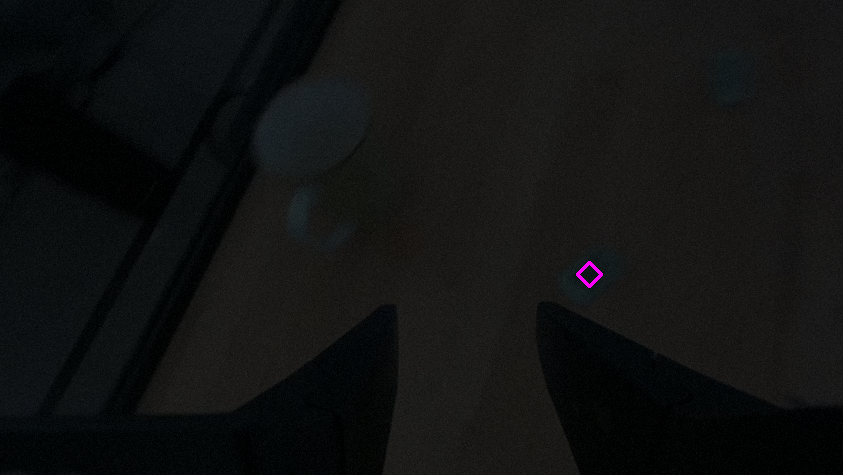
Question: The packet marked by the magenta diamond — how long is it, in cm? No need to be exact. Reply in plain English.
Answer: In the real world, the longest dimension of the packet marked by the magenta diamond is about 5 centimeters.

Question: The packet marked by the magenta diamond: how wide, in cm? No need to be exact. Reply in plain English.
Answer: The physical width of the packet marked by the magenta diamond comes out to 3 centimeters.

